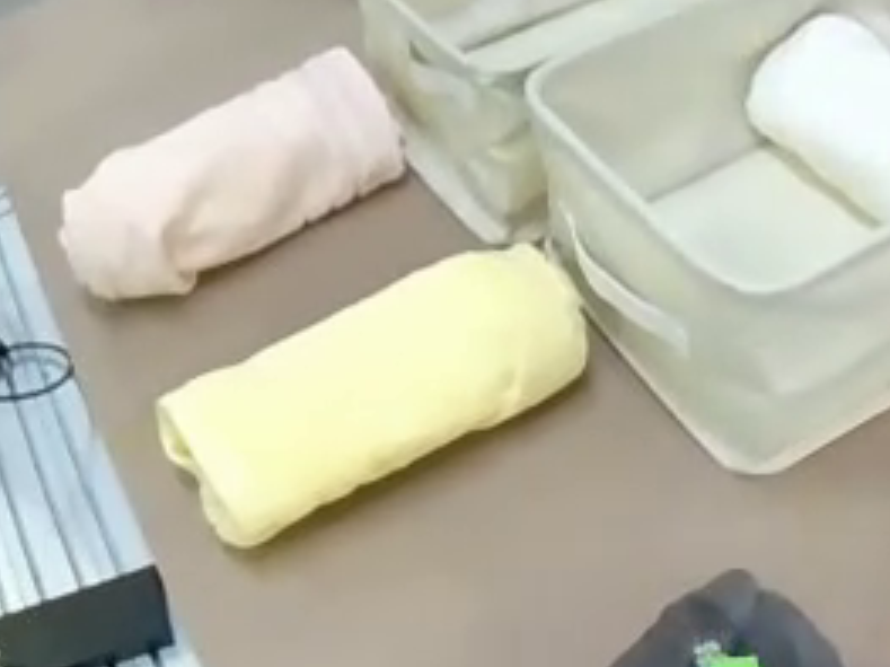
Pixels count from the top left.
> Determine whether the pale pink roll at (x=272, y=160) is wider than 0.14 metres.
no
